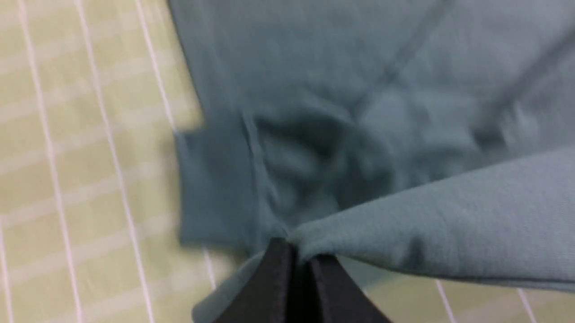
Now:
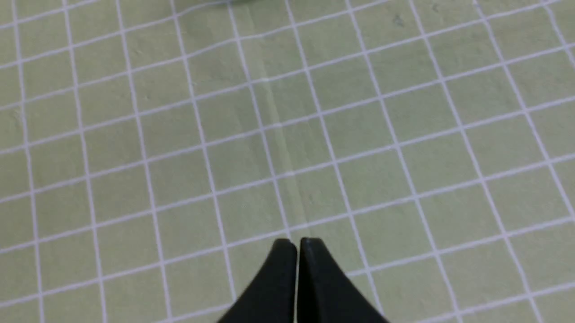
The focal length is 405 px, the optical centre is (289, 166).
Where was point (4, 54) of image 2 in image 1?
out of view
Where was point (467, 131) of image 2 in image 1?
out of view
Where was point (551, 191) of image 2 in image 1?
out of view
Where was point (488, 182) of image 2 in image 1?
out of view
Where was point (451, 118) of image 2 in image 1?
out of view
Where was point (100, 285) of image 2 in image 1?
out of view
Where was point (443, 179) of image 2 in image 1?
out of view
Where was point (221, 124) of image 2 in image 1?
out of view
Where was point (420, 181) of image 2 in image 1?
out of view
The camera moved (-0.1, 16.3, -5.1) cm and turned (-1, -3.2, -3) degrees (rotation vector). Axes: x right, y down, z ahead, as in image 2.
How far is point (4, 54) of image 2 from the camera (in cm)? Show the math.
Same point in image 1: out of view, so can't triangulate
Depth ~ 35.8 cm
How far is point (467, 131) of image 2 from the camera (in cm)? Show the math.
Same point in image 1: out of view, so can't triangulate
Depth ~ 29.5 cm
